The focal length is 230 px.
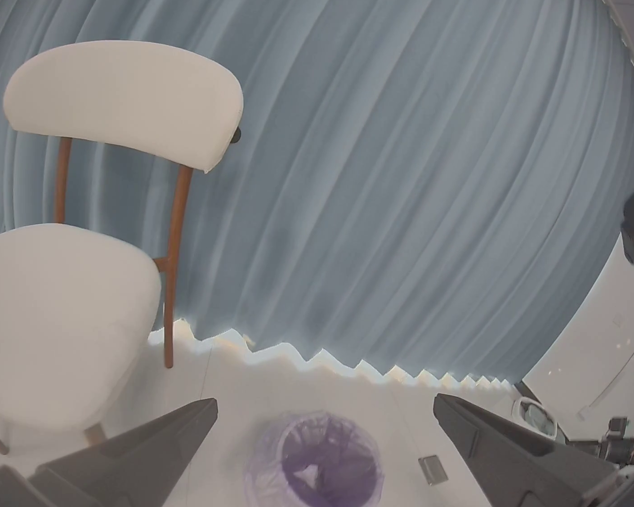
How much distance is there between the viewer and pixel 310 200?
24.05 inches

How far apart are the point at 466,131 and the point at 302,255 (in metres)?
0.640

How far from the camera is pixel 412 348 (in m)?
0.973

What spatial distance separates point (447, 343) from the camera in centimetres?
95.7

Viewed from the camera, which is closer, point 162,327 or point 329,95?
point 329,95

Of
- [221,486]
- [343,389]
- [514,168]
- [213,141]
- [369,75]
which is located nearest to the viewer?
[213,141]

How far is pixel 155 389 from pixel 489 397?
70.73 inches

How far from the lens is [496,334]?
3.195 feet

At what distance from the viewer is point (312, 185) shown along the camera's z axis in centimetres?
60.6

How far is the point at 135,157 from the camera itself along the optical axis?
476 millimetres

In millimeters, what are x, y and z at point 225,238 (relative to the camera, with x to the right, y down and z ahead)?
(-239, -42, 592)

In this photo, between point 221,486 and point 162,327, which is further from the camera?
point 162,327

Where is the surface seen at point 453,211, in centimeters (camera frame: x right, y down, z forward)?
(43.7, -14.6, 68.7)

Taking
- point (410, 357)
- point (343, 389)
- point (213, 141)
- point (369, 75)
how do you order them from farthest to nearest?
1. point (410, 357)
2. point (343, 389)
3. point (369, 75)
4. point (213, 141)

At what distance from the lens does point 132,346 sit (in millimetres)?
227

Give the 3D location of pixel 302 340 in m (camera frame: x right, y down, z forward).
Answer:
(-0.055, 0.330, 0.851)

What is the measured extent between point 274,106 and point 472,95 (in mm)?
604

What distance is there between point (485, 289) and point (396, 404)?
2.079ft

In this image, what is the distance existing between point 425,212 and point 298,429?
704mm

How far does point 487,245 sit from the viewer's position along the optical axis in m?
0.771

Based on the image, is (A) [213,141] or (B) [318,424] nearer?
(A) [213,141]

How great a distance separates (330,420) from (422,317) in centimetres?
59.4

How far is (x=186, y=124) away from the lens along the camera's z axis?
0.298 metres
